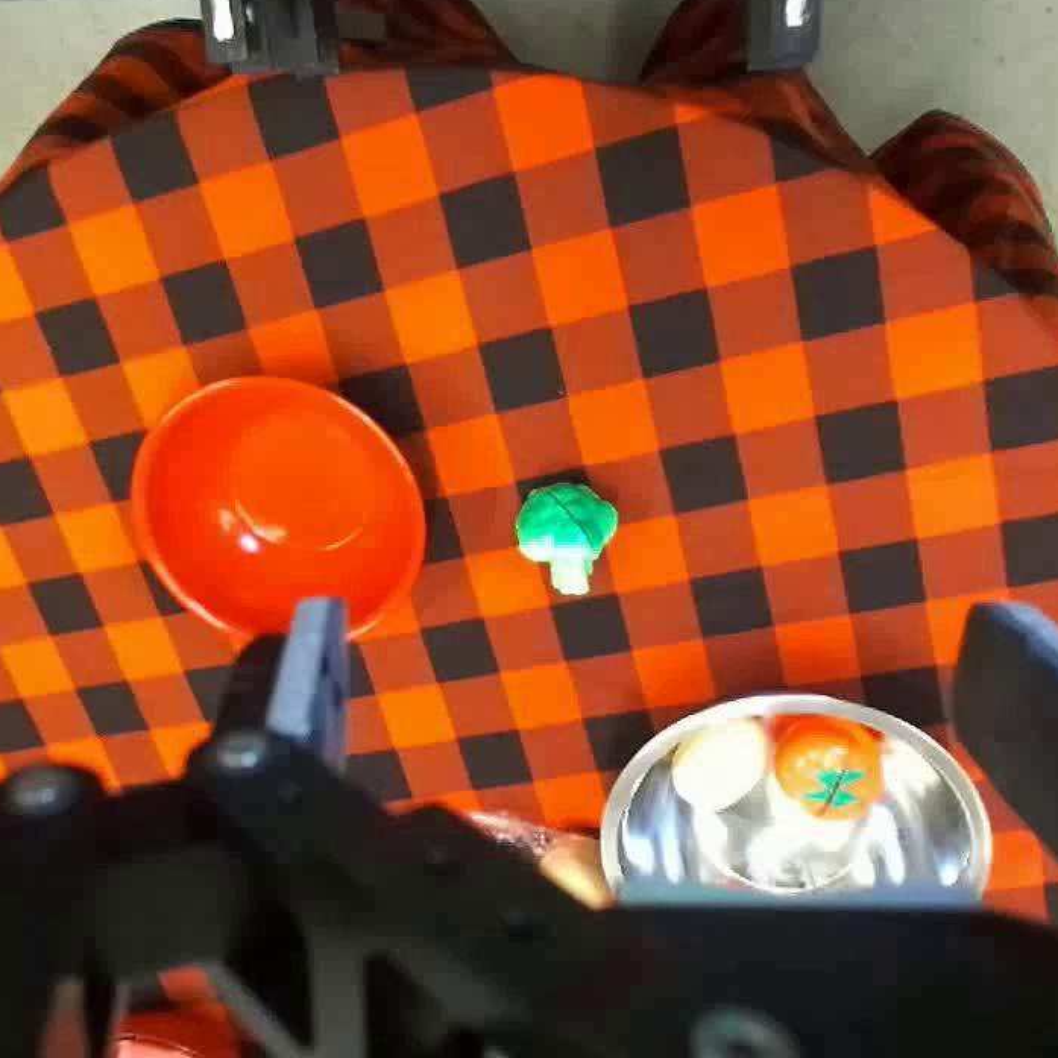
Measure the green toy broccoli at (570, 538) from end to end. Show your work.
Real size: about 4.9 cm
Edge pixels: (519, 514), (600, 552)
Size in pixels = sqrt((600 - 519)^2 + (552 - 514)^2) = 89 px
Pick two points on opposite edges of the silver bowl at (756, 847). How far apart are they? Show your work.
Real size: about 19.0 cm
Edge pixels: (612, 790), (977, 798)
Size in pixels = sqrt((977 - 612)^2 + (798 - 790)^2) = 365 px
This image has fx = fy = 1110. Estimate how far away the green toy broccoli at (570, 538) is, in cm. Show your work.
Distance from the camera = focal length * real size / size in pixels = 1110 * 4.9 / 89 = 61.1 cm
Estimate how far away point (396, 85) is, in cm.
55.7
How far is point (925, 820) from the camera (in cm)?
62.5
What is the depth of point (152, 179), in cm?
60.0
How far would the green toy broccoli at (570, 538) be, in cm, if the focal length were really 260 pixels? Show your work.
Distance from the camera = focal length * real size / size in pixels = 260 * 4.9 / 89 = 14.3 cm
